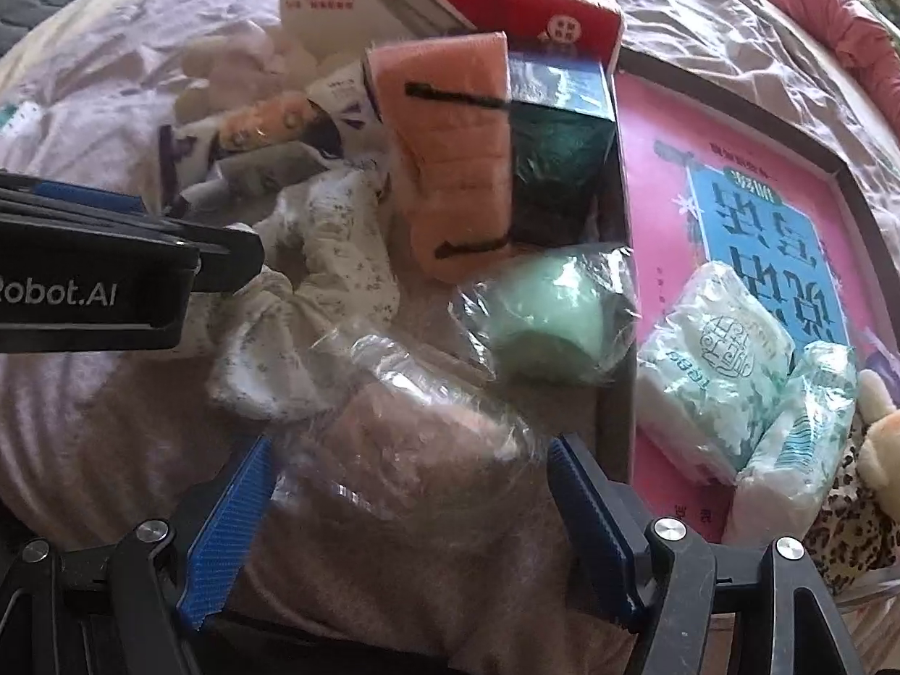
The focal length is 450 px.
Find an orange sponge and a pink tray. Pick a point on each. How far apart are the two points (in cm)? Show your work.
Orange sponge: pixel (453, 143), depth ≈ 14.1 cm
Pink tray: pixel (663, 143), depth ≈ 21.8 cm
Offset in the image plane ≈ 13.9 cm
Depth offset = 21.8 - 14.1 = 7.7 cm
Distance = √(offset in the image plane² + depth offset²) = √(13.9² + 7.7²) = 15.9 cm
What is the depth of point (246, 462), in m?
0.098
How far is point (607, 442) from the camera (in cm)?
12.6
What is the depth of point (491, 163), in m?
0.145
